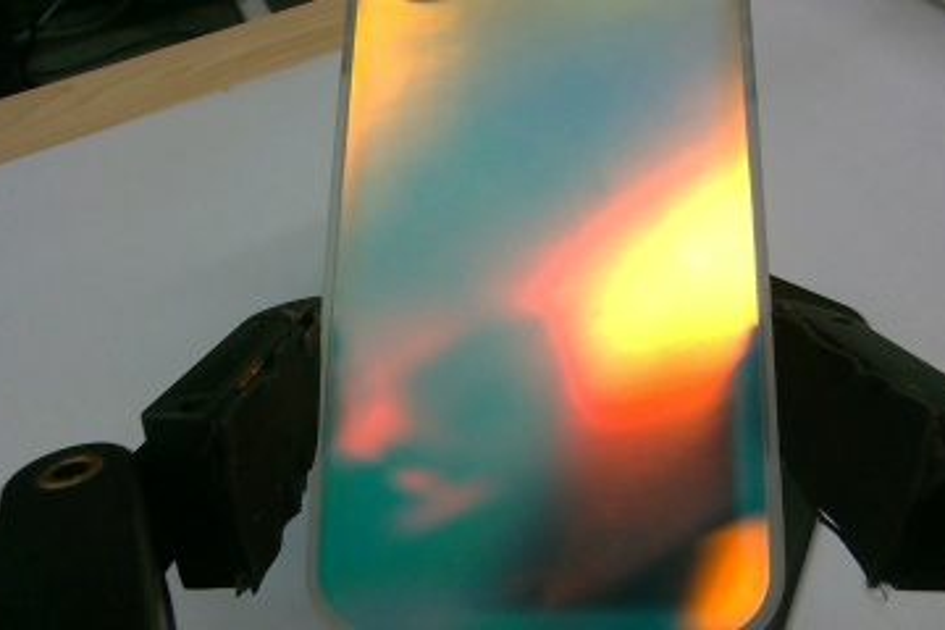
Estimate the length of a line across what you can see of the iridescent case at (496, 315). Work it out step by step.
Actual size ≈ 6.4 cm
Endpoints: (329, 315), (767, 315)
Size in the image = 767 − 329 = 438 px
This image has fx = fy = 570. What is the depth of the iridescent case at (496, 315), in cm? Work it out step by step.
Distance = focal length × actual size / size in the image = 570 × 6.4 / 438 = 8.3 cm
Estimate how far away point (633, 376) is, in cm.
8.3
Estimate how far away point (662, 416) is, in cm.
8.2
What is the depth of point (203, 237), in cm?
25.2
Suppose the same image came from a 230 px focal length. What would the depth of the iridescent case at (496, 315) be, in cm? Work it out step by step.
Distance = focal length × actual size / size in the image = 230 × 6.4 / 438 = 3.4 cm
